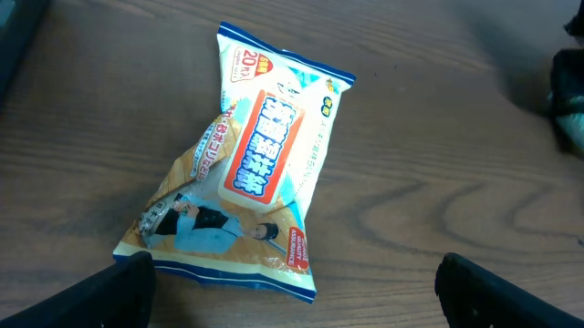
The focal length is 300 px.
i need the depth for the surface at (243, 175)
222 mm

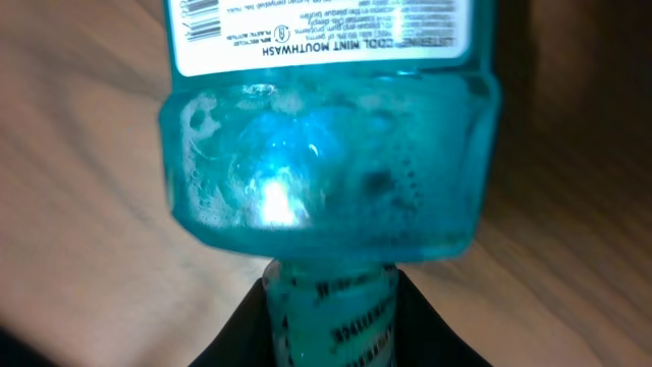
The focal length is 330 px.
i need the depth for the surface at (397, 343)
76 mm

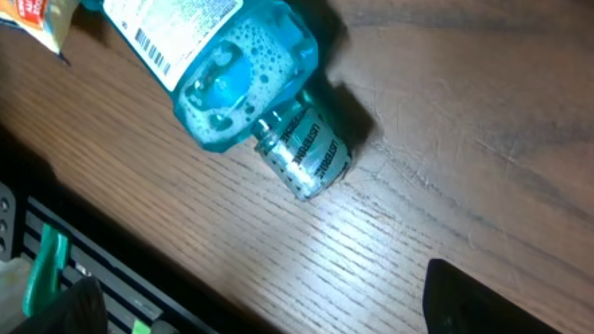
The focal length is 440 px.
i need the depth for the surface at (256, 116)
184 mm

